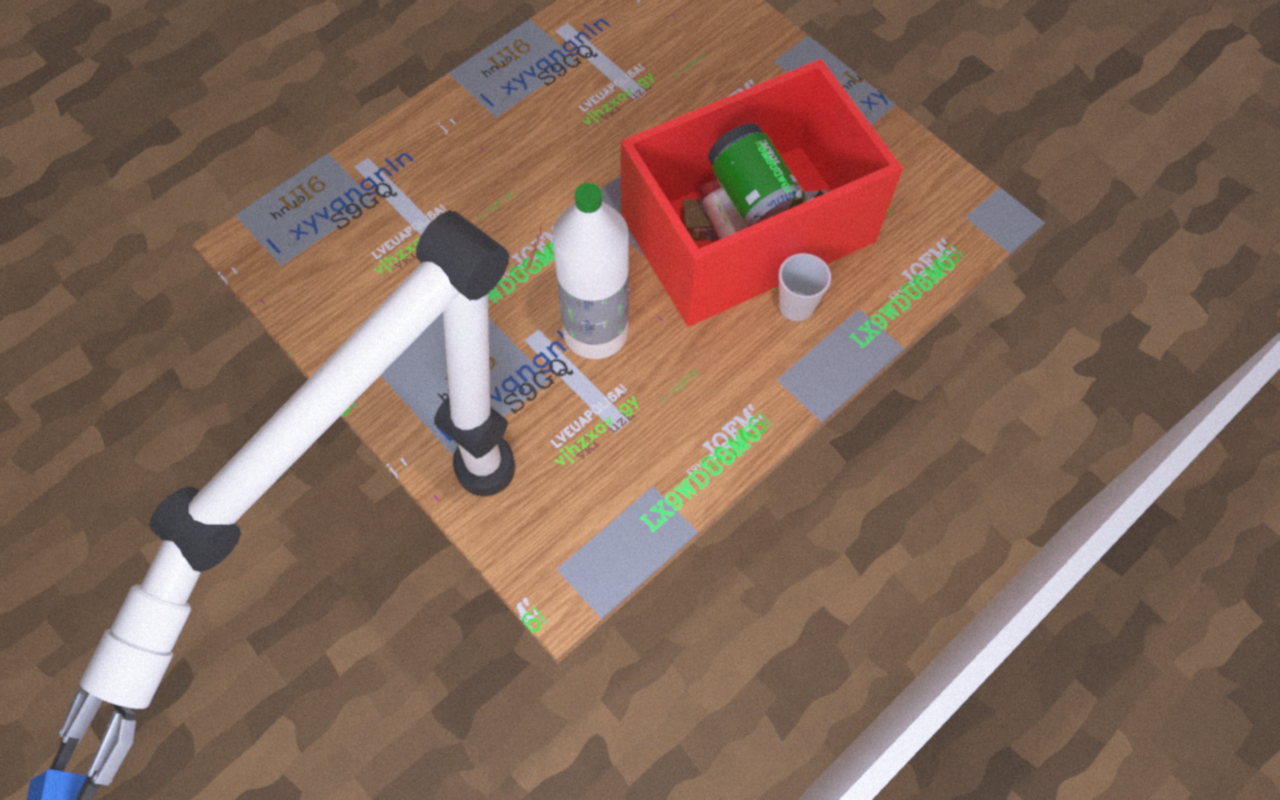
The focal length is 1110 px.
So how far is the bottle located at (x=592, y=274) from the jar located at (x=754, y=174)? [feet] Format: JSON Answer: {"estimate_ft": 0.9}
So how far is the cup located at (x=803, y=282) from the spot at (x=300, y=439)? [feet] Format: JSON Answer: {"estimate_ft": 2.4}
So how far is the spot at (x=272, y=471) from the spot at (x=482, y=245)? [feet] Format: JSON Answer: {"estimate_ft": 1.0}
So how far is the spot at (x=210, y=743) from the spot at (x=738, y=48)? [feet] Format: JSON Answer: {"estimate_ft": 4.7}
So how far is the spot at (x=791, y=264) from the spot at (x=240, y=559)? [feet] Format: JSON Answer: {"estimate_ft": 3.8}
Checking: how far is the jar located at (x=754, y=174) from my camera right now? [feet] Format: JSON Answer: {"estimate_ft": 4.6}
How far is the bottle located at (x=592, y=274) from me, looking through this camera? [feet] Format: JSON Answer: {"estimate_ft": 4.2}
